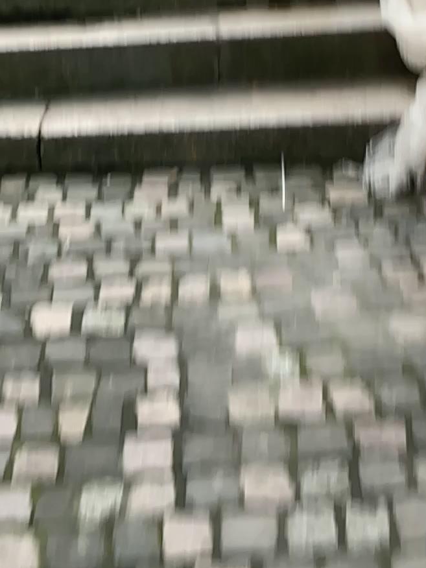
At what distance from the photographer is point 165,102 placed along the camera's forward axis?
301cm

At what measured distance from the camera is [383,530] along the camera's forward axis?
1779mm

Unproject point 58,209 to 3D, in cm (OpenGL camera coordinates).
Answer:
(-41, 19, -269)

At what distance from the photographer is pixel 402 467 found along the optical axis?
6.21 ft

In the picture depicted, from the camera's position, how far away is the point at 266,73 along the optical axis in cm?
313

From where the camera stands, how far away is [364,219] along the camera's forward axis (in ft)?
8.55

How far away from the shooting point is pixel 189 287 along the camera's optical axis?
93.6 inches

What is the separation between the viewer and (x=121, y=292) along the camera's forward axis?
2369 mm

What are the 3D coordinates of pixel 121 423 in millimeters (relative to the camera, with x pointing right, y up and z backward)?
(-175, -262, -2003)

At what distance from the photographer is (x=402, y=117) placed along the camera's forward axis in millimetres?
2794

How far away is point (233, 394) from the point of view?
206 cm

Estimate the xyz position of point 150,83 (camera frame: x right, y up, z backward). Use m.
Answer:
(-0.19, 0.60, -3.08)
